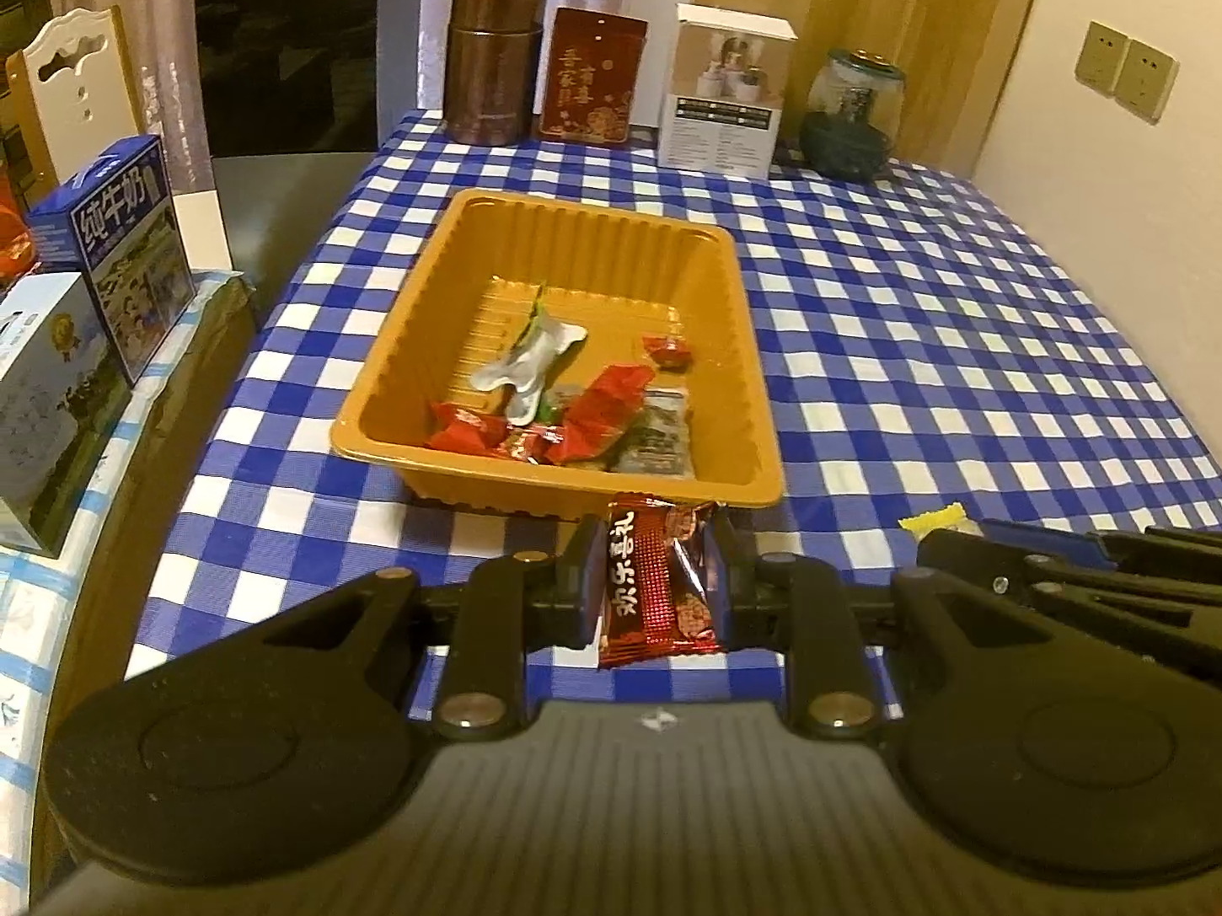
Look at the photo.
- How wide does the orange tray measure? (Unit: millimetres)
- 217 mm
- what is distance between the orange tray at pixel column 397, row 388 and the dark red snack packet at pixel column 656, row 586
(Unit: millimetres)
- 231 mm
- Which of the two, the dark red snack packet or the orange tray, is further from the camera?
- the orange tray
